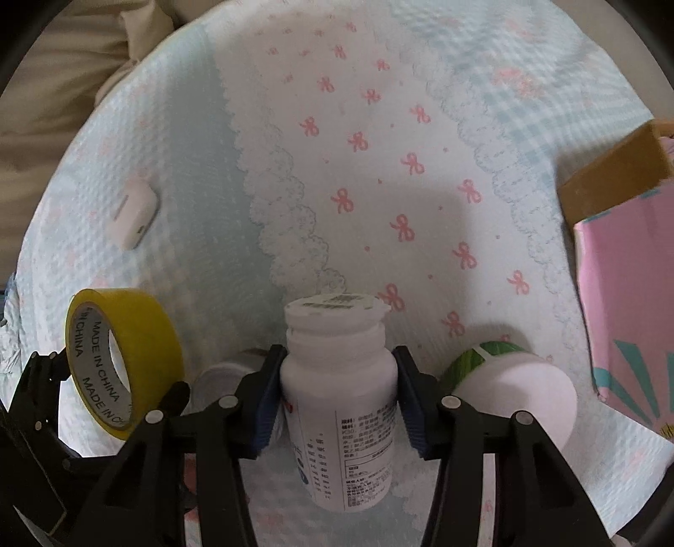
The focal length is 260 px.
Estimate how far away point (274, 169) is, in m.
0.140
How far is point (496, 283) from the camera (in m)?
0.115
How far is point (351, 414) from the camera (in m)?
0.078
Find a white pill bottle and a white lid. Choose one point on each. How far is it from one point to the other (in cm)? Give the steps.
White pill bottle: at (338, 373), depth ≈ 8.1 cm
White lid: at (321, 314), depth ≈ 8.1 cm
Difference across the image ≈ 2.0 cm
Depth difference = 8.1 - 8.1 = 0.0 cm
Straight-line distance = √(difference across the image² + depth difference²) = √(2.0² + 0.0²) = 2.0 cm
